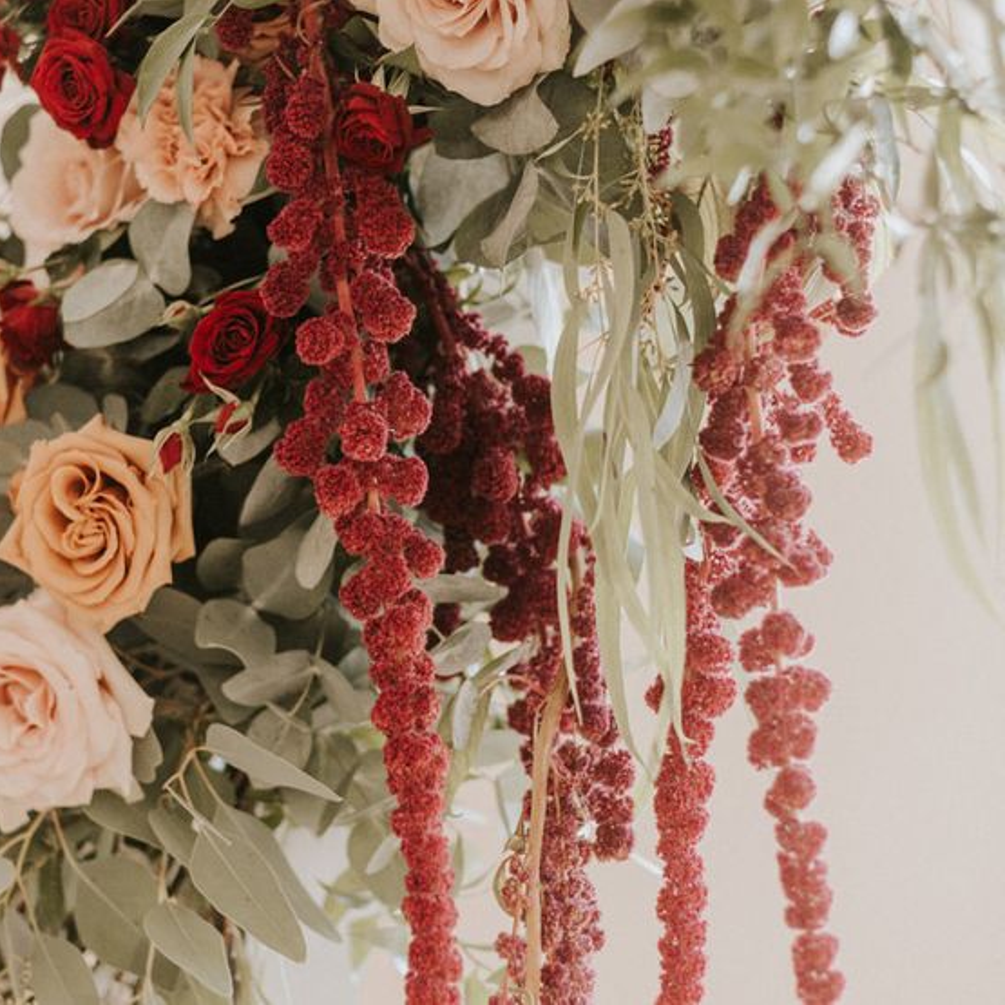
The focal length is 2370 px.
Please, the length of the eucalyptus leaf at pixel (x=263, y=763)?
5.9 cm.
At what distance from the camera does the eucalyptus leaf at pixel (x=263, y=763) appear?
94.5 cm.
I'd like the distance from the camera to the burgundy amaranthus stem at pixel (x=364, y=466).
88.2 cm.
